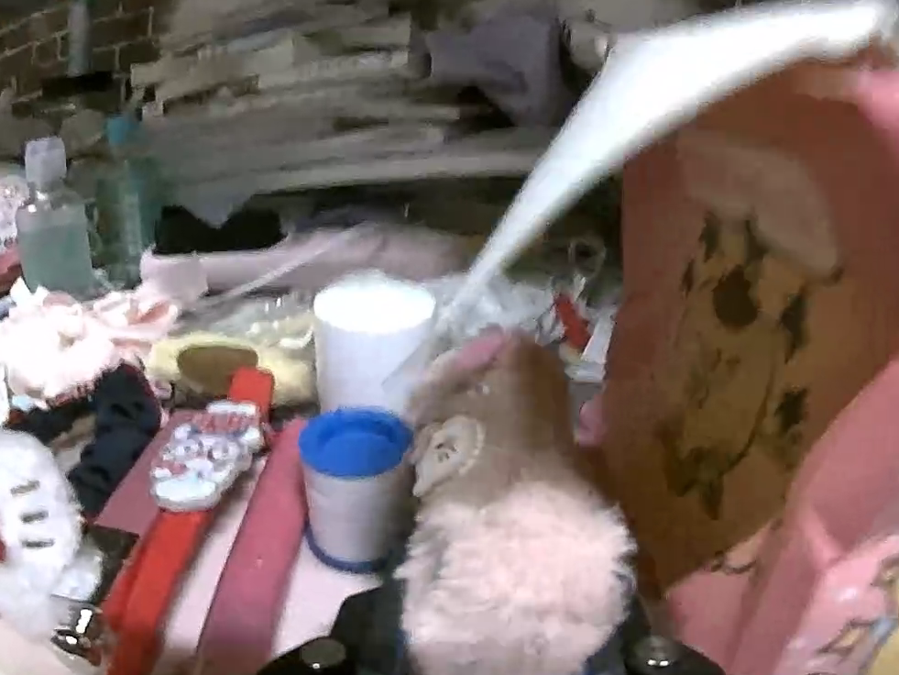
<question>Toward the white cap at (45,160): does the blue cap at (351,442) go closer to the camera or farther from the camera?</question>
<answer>farther</answer>
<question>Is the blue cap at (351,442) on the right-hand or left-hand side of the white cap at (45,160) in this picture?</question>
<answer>right</answer>
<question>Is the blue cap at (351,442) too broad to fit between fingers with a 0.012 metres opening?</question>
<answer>yes</answer>
